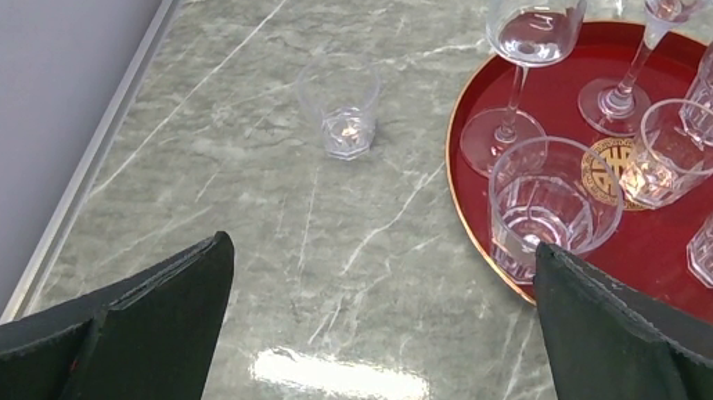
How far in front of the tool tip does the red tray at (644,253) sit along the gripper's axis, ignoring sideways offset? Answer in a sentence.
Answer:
In the pointing direction, the distance still to close between the jaws and the red tray at (644,253) is 14.6 cm.
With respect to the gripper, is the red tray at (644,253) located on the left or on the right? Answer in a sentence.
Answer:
Relative to the end effector, the red tray at (644,253) falls on the right.
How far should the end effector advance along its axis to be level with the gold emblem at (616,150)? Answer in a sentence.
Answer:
Looking down the gripper's axis, the fingertips are behind the gold emblem at (616,150) by 23.9 cm.
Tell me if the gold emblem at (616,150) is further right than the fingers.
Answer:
Yes.
